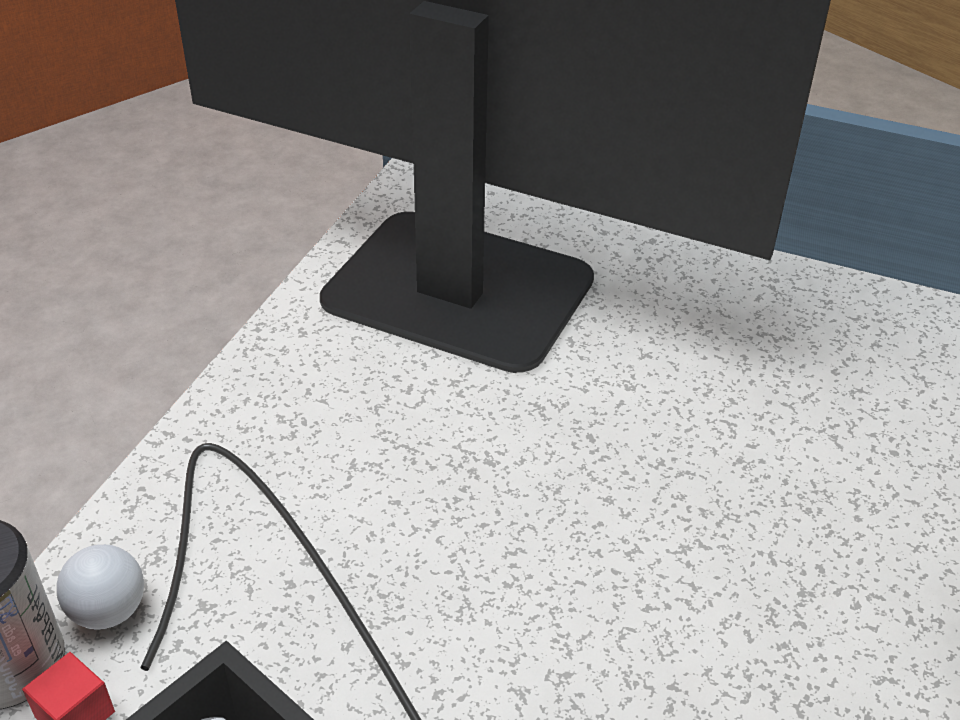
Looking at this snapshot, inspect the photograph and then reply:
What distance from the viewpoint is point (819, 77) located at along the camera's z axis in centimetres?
319.2

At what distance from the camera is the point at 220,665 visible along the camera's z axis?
0.685m

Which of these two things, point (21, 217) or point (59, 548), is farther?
point (21, 217)

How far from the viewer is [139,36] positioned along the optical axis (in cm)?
297.5

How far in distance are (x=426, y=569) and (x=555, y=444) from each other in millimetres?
161

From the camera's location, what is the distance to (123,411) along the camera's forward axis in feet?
7.144

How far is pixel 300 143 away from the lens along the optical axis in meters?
2.897

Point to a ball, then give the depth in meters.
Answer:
(100, 586), 0.757 meters

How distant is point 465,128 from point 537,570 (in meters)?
0.351

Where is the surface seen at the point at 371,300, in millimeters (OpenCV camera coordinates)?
(-98, -54, 1046)

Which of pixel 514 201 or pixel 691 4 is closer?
pixel 691 4

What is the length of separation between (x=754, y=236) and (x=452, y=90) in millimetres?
261

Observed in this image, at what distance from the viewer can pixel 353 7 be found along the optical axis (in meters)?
0.927

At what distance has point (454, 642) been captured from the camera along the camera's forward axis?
0.787 meters

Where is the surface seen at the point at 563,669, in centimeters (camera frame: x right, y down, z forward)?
(5.6, 20.7, 77.3)

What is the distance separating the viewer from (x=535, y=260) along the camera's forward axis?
1095 millimetres

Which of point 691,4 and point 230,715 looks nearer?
point 230,715

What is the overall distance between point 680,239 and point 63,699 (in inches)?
27.82
